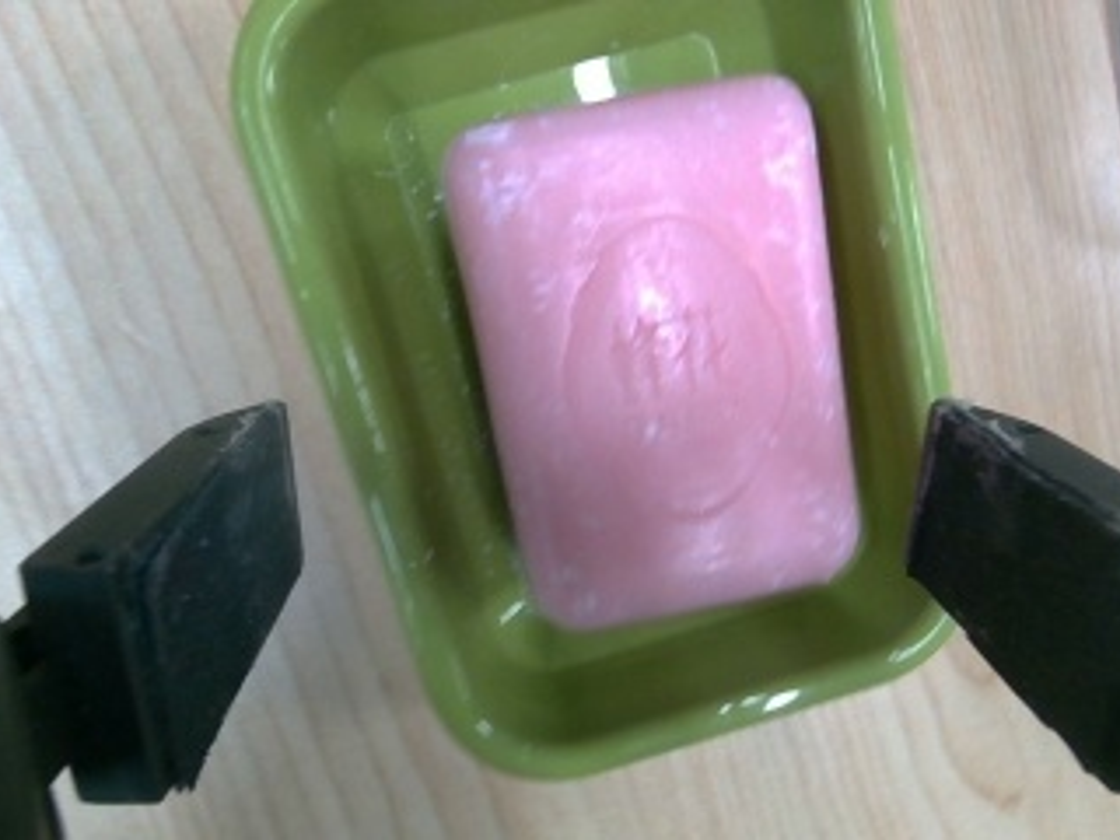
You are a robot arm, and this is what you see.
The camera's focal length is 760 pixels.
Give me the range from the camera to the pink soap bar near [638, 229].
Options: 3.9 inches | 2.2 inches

3.9 inches

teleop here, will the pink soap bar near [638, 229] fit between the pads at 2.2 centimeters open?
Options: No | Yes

No

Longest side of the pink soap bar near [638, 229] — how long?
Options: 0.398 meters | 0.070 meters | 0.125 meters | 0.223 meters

0.070 meters

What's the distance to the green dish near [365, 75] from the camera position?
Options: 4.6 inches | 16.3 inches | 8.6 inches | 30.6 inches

4.6 inches

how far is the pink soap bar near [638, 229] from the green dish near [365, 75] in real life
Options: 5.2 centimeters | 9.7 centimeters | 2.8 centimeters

5.2 centimeters

